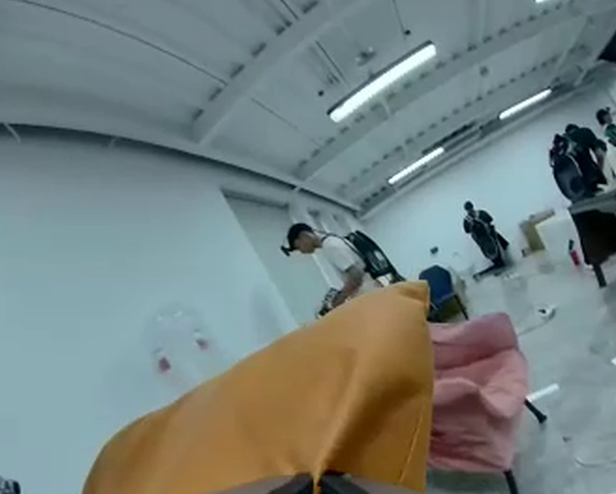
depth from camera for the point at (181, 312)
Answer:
about 1.21 m
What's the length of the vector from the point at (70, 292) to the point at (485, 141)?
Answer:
about 6.19 m
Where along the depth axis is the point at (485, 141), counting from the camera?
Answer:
about 4.93 m
